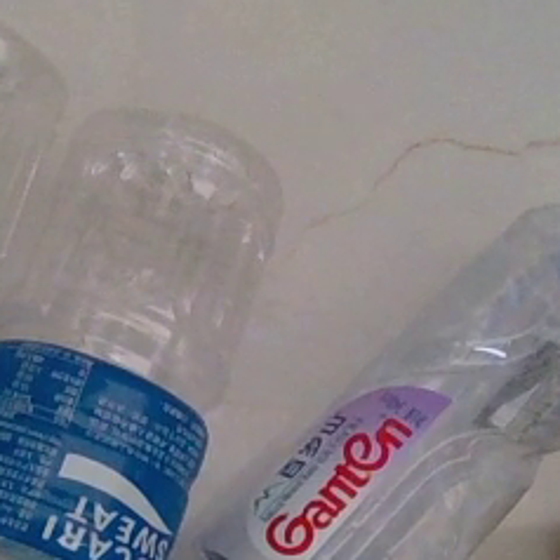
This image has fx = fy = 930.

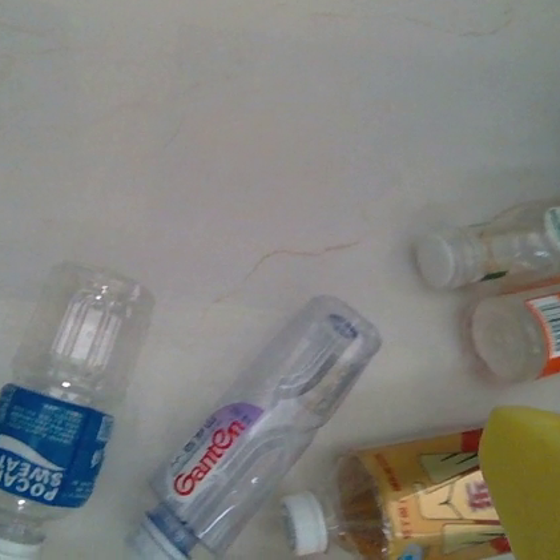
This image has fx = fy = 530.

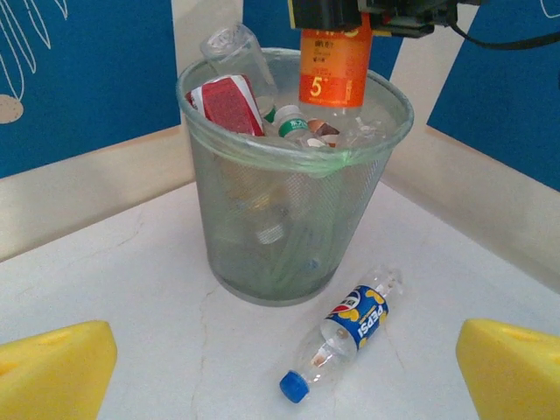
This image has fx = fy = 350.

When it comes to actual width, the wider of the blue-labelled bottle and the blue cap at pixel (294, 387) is the blue-labelled bottle.
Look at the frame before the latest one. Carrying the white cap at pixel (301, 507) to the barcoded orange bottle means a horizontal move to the right in the frame.
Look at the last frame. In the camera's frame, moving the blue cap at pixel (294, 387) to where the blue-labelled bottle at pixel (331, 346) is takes 1.8 in right, 1.2 in up and 1.5 in forward.
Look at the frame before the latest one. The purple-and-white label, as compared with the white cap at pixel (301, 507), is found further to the left in the image.
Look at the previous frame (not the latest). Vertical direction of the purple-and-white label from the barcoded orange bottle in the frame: down
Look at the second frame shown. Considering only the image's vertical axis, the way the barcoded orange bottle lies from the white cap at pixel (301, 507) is up.
